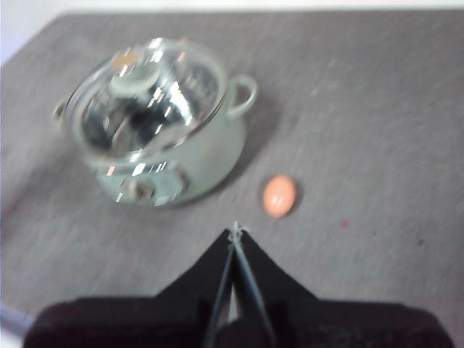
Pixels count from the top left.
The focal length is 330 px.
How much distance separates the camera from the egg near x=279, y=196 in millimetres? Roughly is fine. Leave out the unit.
435
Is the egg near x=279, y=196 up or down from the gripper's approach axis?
down
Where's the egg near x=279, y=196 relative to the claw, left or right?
right
